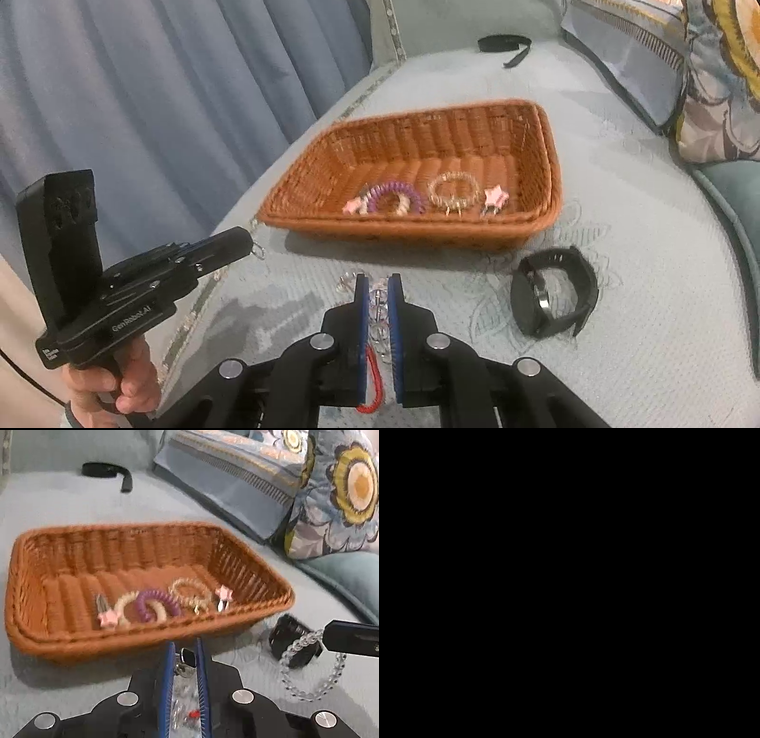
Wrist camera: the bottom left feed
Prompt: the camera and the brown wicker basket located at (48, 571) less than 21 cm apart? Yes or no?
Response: no

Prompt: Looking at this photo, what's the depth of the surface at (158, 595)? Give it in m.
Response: ~0.284 m

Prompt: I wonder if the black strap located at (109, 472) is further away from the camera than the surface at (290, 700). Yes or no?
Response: yes

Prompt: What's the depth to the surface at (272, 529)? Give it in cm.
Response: ~61.1 cm

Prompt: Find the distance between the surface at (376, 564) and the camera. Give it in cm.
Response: ~49.6 cm

